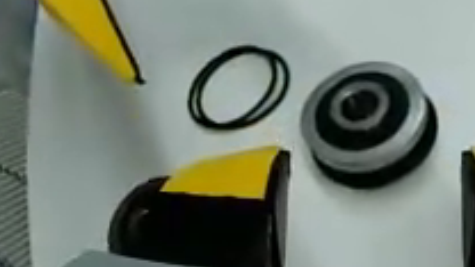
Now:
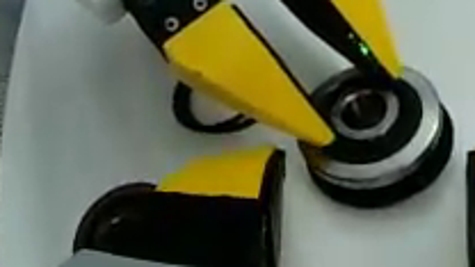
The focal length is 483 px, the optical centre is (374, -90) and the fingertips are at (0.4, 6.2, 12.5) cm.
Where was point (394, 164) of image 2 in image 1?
[386, 150]
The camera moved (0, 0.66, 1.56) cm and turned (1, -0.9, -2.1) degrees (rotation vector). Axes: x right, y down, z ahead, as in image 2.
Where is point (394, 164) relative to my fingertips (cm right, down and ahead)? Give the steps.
Match in image 1: (386, 150)
Lens distortion: too large to triangulate
Depth ≈ 11.3 cm
Right of the camera ≈ 0.5 cm
Down from the camera ≈ 6.6 cm
Offset = (right, down, depth) - fingertips = (0.5, 6.6, 11.3) - (0.4, 6.2, 12.5) = (0.1, 0.4, -1.2) cm
Between the fingers? yes
